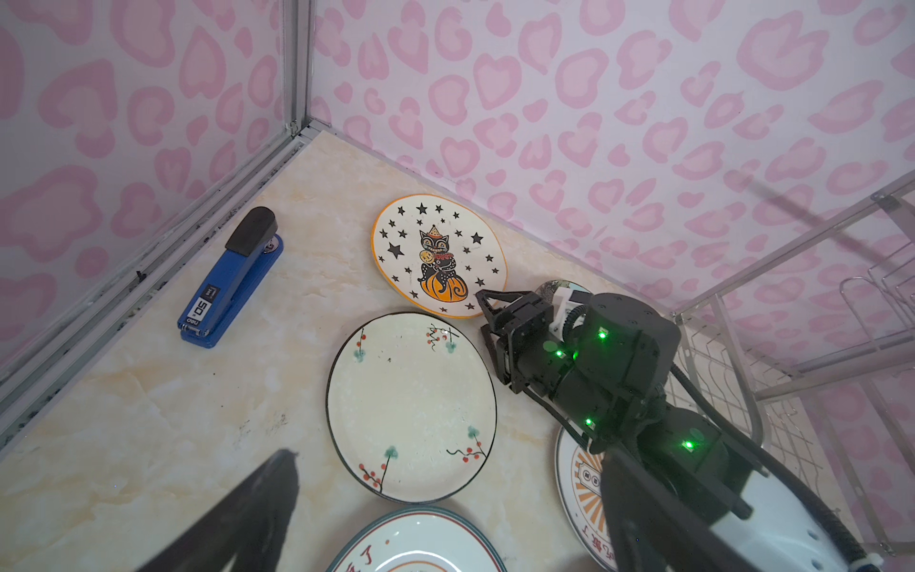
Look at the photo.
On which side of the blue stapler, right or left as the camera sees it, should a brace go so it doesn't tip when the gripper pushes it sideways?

left

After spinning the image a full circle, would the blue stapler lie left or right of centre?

left

